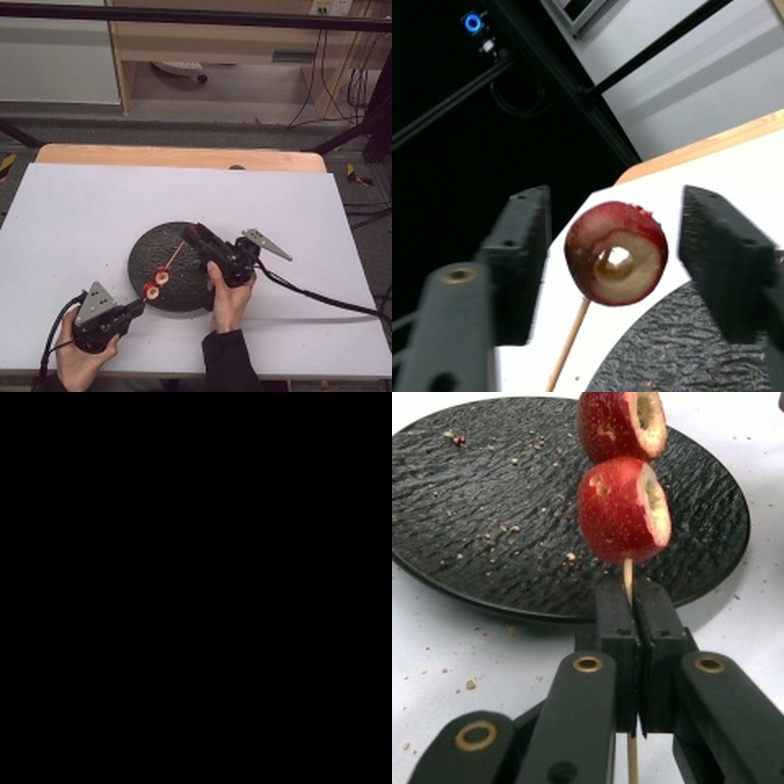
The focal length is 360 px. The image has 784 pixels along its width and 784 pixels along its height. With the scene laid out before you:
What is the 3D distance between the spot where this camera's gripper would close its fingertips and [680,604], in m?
0.04

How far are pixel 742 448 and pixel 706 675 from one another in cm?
29.8

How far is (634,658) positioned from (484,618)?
0.10 meters

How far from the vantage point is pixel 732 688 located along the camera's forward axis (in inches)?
2.51

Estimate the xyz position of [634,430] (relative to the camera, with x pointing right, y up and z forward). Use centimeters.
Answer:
(1.3, 4.3, 9.6)

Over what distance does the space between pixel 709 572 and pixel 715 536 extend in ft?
0.11

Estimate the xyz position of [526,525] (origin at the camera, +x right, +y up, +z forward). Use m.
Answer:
(-0.032, 0.033, 0.188)

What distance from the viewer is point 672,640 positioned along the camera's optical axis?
0.08 meters

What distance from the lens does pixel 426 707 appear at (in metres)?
0.13

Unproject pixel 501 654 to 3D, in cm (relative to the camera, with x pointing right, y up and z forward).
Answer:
(-3.6, -2.7, 14.7)

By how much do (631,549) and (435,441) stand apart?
178mm

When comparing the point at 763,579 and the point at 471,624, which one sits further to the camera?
the point at 763,579

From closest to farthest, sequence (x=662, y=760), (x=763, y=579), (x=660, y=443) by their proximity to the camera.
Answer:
(x=660, y=443)
(x=662, y=760)
(x=763, y=579)

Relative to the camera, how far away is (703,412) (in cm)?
34.9

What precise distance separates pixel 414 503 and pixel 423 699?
100mm

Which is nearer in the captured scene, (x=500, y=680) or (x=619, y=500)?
(x=619, y=500)

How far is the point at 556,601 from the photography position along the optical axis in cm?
14.4

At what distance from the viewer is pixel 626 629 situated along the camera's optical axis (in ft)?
0.27

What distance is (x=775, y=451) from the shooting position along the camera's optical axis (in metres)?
0.31

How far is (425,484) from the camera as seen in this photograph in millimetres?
192

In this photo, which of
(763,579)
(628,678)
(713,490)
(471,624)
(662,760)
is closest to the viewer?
(628,678)

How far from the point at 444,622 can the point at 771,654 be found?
0.15m

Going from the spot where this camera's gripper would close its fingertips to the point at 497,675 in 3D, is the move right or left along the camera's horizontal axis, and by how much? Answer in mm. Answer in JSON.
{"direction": "left", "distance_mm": 47}

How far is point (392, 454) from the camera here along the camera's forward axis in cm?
19.5

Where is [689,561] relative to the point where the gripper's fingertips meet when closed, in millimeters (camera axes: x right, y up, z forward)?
(40, 21, 61)

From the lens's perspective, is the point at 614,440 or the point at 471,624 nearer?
the point at 614,440

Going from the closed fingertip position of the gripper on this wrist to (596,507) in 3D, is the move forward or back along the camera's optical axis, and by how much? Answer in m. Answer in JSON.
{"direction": "back", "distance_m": 0.019}
